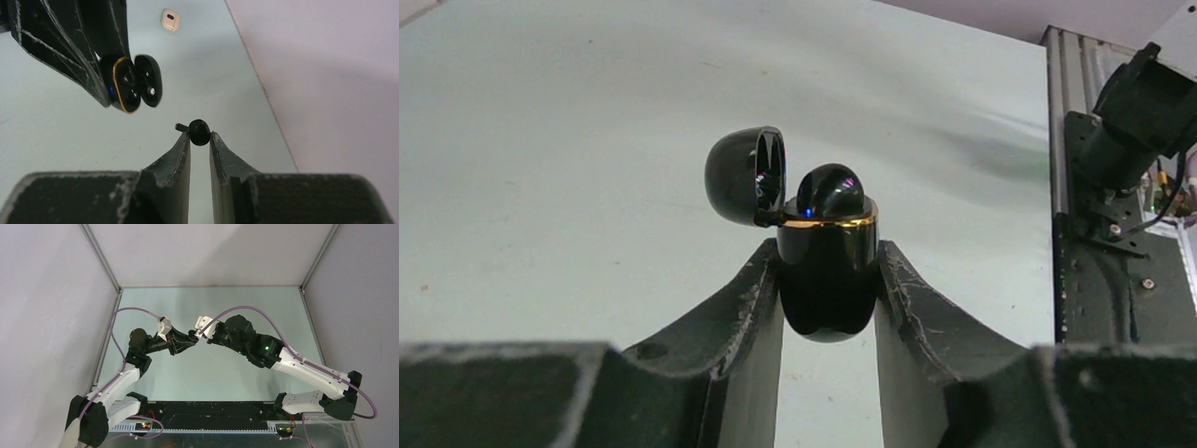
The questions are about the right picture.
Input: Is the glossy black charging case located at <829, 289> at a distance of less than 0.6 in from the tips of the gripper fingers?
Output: no
